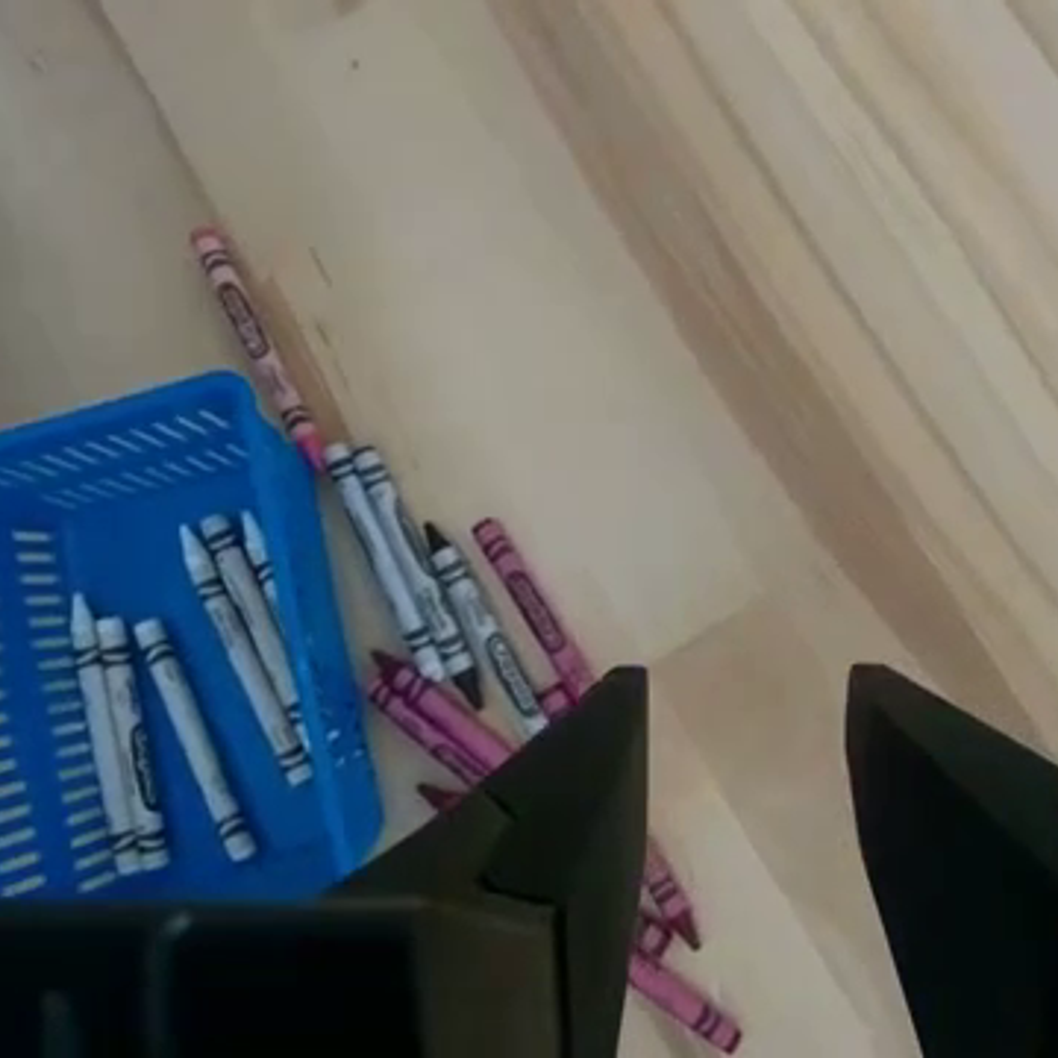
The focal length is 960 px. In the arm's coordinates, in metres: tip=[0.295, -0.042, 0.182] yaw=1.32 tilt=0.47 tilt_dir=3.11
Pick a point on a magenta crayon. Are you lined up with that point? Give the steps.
Magenta crayon: pixel (492, 539)
Going straight down, the gripper lands at: (766, 656)
Gap right in the image ~ -0.086 m
Gap up in the image ~ 0.037 m
Image right, in the arm's axes = (cos(yaw), sin(yaw)) = (cos(1.32), sin(1.32)) = (0.248, 0.969)
Image up, in the arm's axes = (-sin(yaw), cos(yaw)) = (-0.969, 0.248)
Move = gap right * image right + gap up * image up = -0.086 * (0.248, 0.969) + 0.037 * (-0.969, 0.248) = (-0.057, -0.074) m
Target = tip + move = (0.295, -0.042) + (-0.057, -0.074) = (0.238, -0.116) m
Distance to move = sqrt((-0.057)**2 + (-0.074)**2) = 0.093 m
Lined up (within 0.02 m)? 0.093 >= 0.02, so no
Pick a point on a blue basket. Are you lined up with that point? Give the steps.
Blue basket: pixel (30, 515)
Going straight down, the gripper lands at: (766, 656)
Gap right in the image ~ -0.230 m
Gap up in the image ~ 0.044 m
Image right, in the arm's axes = (cos(yaw), sin(yaw)) = (cos(1.32), sin(1.32)) = (0.248, 0.969)
Image up, in the arm's axes = (-sin(yaw), cos(yaw)) = (-0.969, 0.248)
Move = gap right * image right + gap up * image up = -0.230 * (0.248, 0.969) + 0.044 * (-0.969, 0.248) = (-0.100, -0.212) m
Target = tip + move = (0.295, -0.042) + (-0.100, -0.212) = (0.195, -0.254) m
Distance to move = sqrt((-0.100)**2 + (-0.212)**2) = 0.234 m
Lined up (within 0.02 m)? 0.234 >= 0.02, so no
